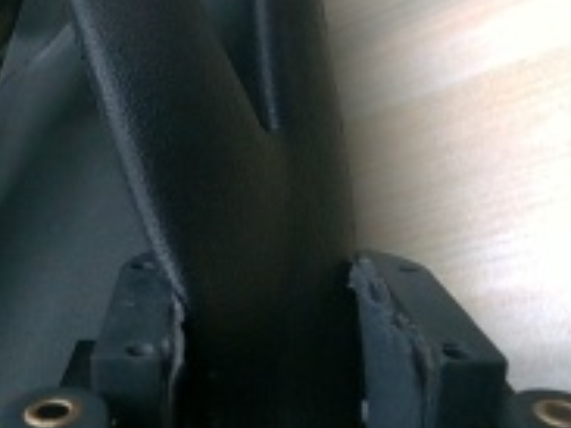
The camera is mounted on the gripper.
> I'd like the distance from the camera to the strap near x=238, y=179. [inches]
3.7 in.
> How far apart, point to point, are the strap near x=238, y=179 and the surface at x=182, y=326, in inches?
0.9 in.
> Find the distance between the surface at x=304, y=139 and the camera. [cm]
11.1 cm.
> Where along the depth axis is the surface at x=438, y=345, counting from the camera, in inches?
3.0 in.
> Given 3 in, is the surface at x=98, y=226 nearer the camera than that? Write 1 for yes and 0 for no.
0
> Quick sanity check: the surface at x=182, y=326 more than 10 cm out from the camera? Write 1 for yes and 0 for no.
0
